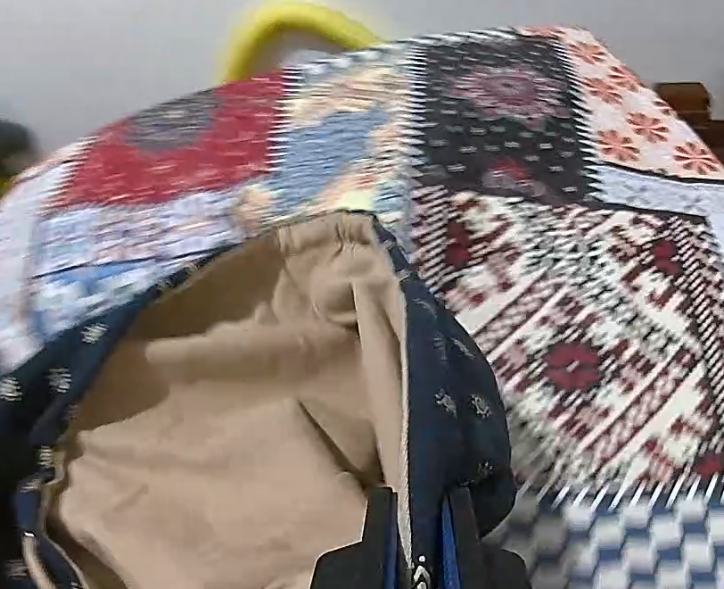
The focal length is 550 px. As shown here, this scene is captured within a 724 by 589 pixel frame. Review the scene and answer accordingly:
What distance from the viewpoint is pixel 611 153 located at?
42.0cm

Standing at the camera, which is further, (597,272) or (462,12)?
(462,12)

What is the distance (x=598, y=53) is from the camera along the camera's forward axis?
20.39 inches

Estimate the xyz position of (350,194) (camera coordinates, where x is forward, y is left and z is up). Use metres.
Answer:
(0.410, 0.009, 0.076)

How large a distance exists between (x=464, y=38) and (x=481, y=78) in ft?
0.33

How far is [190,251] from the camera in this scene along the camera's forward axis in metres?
0.48

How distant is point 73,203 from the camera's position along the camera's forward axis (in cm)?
51.8

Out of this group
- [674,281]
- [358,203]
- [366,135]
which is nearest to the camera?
[674,281]

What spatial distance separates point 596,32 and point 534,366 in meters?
1.06

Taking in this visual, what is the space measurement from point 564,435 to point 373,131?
29.8 cm

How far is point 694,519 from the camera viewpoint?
0.704ft

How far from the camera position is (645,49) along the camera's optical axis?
1.06 meters

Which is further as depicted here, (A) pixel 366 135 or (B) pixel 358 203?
(A) pixel 366 135

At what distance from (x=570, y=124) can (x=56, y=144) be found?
57.67 inches

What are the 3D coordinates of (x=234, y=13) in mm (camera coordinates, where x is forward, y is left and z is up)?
(1125, 300, 649)

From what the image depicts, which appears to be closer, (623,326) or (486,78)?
(623,326)

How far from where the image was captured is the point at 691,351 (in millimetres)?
296

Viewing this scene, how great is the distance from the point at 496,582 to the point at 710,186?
436 mm

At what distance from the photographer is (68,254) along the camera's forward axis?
48.5cm

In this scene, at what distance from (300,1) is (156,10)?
1.137ft

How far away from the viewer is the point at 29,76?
122.8cm

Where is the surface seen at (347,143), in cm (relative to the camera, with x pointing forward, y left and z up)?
(46.9, 1.4, 13.3)

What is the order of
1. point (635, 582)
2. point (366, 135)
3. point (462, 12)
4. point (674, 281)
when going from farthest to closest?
1. point (462, 12)
2. point (366, 135)
3. point (674, 281)
4. point (635, 582)
